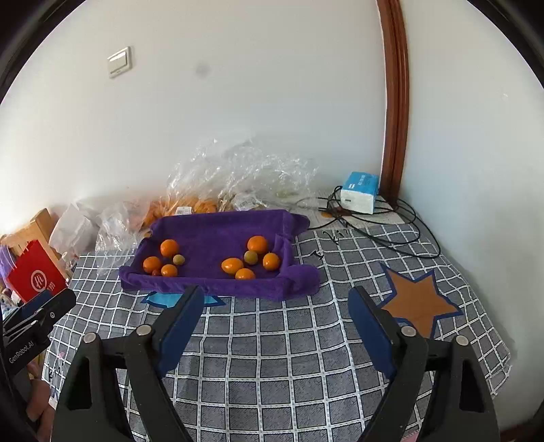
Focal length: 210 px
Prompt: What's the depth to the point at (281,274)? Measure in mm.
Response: The camera is 329 millimeters from the point at (281,274).

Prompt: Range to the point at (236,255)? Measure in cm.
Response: Around 41.6 centimeters.

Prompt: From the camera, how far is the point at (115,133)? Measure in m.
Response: Around 0.462 meters.

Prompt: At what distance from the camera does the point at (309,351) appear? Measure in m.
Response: 0.259 meters.

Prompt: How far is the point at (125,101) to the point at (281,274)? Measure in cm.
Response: Straight line: 65.1 centimeters.

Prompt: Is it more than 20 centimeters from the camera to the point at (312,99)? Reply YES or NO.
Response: YES

